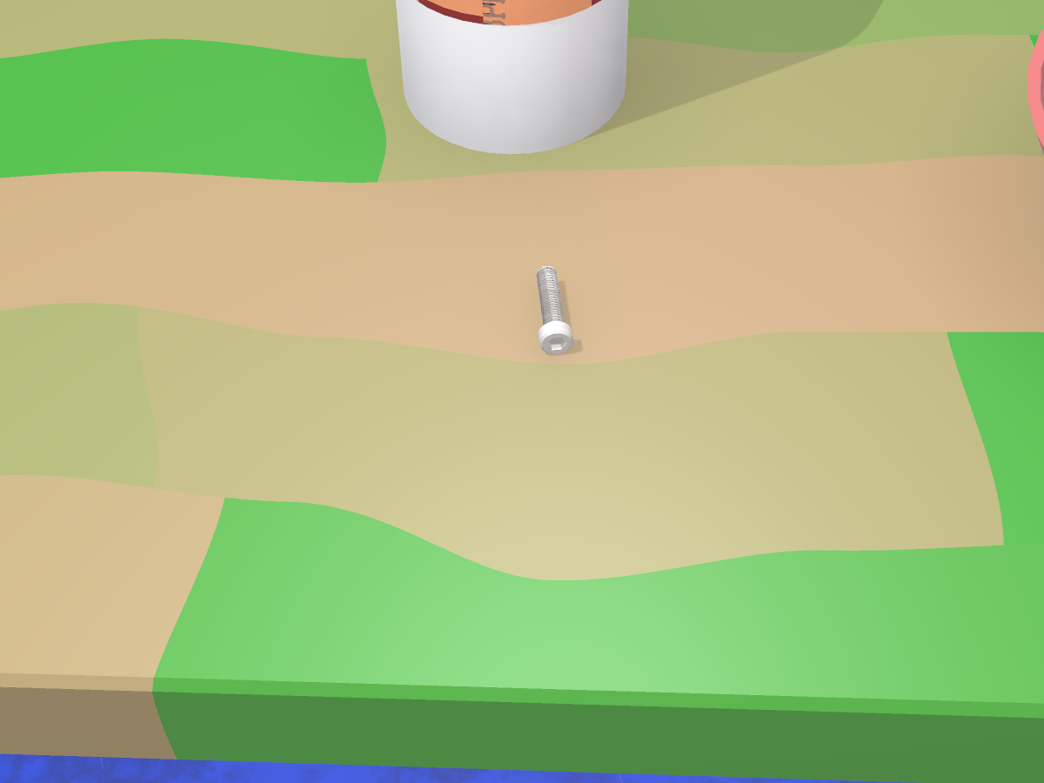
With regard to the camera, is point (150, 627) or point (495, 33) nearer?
point (150, 627)

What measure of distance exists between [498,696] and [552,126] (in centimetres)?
16.4

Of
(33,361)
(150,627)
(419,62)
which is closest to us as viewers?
(150,627)

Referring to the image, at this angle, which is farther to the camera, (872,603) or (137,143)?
(137,143)

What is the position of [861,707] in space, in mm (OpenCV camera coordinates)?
(65, 61, 327)

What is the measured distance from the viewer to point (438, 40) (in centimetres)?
41.9

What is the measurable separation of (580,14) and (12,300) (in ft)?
0.502

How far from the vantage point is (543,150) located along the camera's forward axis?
17.28 inches

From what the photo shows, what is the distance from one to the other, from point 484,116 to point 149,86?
0.097m

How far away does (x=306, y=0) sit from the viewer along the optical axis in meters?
0.486

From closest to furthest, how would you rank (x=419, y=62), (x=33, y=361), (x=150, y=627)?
(x=150, y=627) < (x=33, y=361) < (x=419, y=62)

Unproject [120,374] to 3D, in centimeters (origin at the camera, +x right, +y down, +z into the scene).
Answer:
(-9.2, -0.4, 38.9)

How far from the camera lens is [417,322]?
0.398m

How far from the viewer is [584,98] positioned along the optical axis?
17.03 inches

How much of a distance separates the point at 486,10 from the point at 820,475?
13.8 cm

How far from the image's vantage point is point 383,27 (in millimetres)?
476

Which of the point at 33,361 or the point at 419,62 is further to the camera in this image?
the point at 419,62

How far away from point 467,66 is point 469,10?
1.7cm

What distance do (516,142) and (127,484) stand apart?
0.137m

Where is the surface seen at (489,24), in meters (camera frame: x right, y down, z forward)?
(-0.008, -0.088, 0.409)

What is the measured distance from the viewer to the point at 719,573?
1.141 feet

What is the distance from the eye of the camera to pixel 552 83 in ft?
1.390

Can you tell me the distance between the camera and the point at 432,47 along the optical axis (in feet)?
1.386
